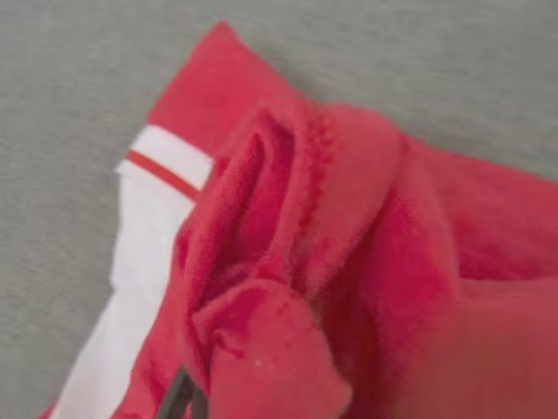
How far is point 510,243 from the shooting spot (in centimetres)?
14.0

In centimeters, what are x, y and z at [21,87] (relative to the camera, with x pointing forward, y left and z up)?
(23.5, 11.7, 5.6)

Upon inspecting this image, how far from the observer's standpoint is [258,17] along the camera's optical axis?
203 millimetres

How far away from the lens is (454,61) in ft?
0.575

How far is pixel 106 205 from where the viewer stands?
0.199 meters

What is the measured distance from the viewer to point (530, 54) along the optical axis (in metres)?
0.170

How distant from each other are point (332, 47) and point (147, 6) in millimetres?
85

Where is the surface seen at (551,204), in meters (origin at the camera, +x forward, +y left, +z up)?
(0.143, -0.069, 0.001)

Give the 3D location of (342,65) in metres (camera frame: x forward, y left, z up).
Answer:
(0.186, -0.020, 0.047)

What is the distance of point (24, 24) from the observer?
248mm

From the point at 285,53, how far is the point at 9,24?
14.8cm

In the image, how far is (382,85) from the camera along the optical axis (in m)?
0.179

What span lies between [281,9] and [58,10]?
0.363 ft

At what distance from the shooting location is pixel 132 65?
215 mm

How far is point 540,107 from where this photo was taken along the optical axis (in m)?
0.163
